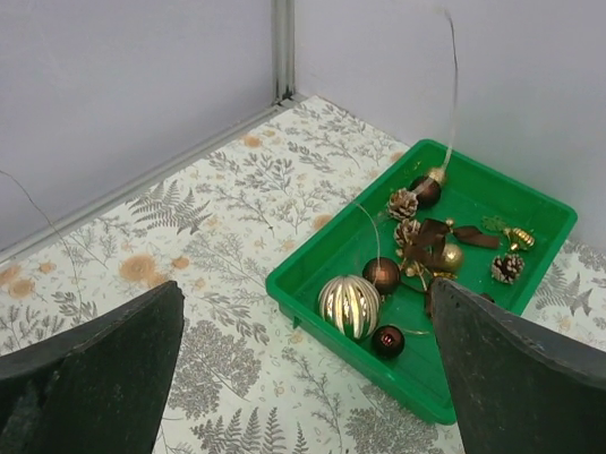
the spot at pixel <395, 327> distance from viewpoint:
50 cm.
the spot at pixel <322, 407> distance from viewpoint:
47 cm.
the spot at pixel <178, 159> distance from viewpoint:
77 cm.
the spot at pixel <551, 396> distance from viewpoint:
7 cm.
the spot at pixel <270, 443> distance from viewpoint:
44 cm.
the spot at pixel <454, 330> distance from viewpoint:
12 cm.
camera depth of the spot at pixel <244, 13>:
74 cm.
